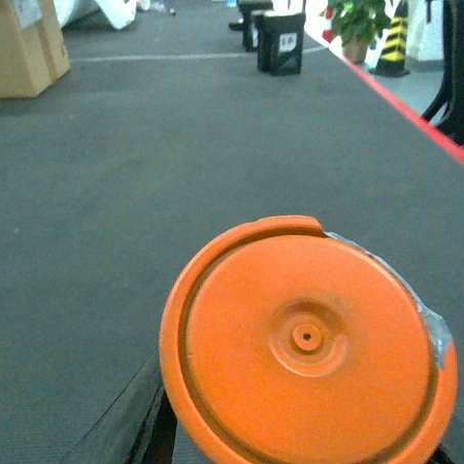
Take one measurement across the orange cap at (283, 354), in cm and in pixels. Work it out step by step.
Real size ~ 4.7 cm
Endpoints: (172, 287), (436, 448)
Size in the image = sqrt((436 - 172)**2 + (448 - 287)**2) = 309 px
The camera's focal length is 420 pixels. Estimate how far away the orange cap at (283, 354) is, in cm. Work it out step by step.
Depth = focal length * real size / size in the image = 420 * 4.7 / 309 = 6.4 cm
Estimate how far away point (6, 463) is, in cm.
27.8
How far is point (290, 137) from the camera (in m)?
0.723
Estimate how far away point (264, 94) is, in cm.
92.1
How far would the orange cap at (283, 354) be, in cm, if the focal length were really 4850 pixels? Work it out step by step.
Depth = focal length * real size / size in the image = 4850 * 4.7 / 309 = 73.8 cm
